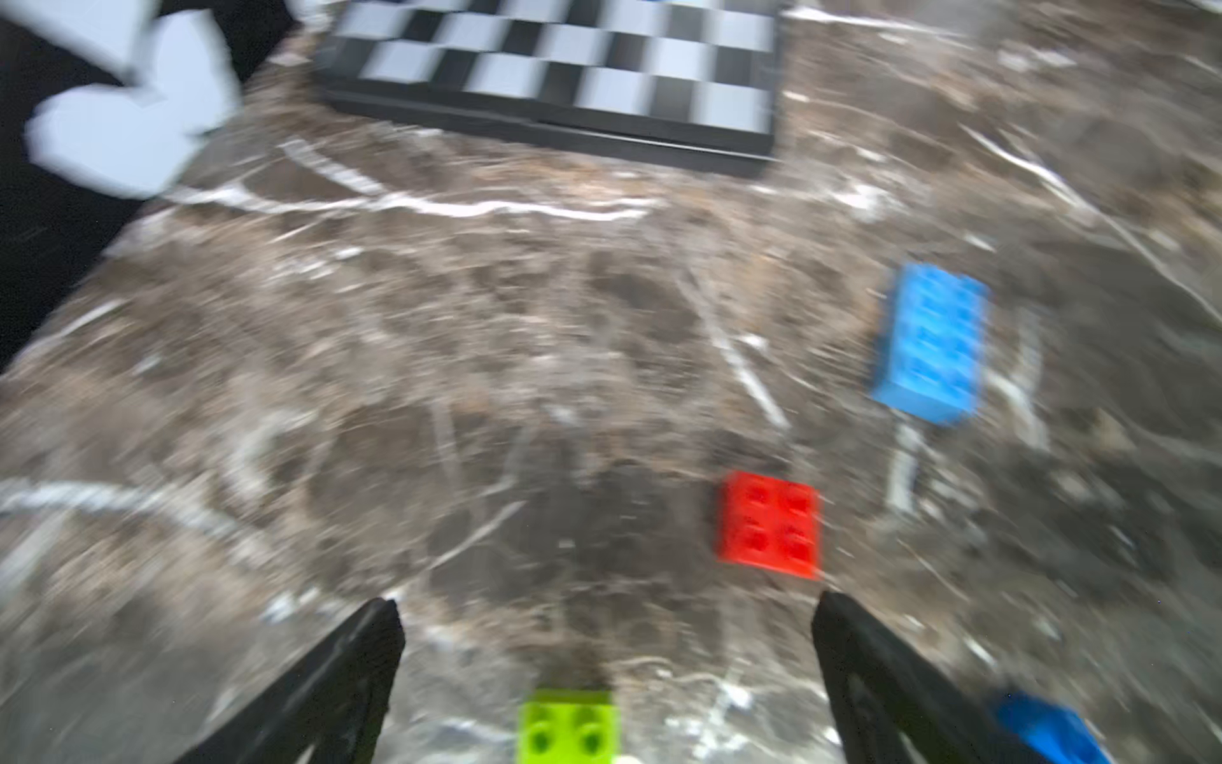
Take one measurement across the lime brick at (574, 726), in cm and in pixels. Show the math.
Physical size: about 3.3 cm
Opposite edges: (519, 726), (620, 726)
Apparent size = 620 - 519 = 101 px
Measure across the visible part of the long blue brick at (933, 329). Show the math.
Physical size: about 6.6 cm
Opposite edges: (918, 417), (944, 270)
Apparent size = sqrt((944 - 918)^2 + (417 - 270)^2) = 149 px
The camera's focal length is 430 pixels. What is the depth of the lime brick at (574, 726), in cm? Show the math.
Distance = focal length * physical size / apparent size = 430 * 3.3 / 101 = 14.0 cm
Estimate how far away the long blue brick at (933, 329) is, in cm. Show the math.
Distance = focal length * physical size / apparent size = 430 * 6.6 / 149 = 19.0 cm
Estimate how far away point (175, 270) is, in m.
0.232
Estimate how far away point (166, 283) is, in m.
0.229
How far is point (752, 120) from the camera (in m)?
0.231
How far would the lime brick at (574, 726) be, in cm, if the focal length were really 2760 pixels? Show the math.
Distance = focal length * physical size / apparent size = 2760 * 3.3 / 101 = 90.2 cm
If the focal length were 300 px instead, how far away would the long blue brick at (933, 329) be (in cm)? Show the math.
Distance = focal length * physical size / apparent size = 300 * 6.6 / 149 = 13.3 cm
